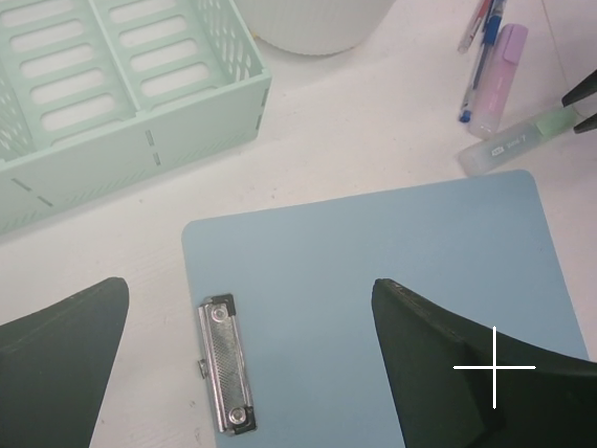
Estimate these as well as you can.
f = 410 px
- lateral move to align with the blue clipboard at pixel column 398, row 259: right by 0.113 m
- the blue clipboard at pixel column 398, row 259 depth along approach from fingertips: 0.116 m
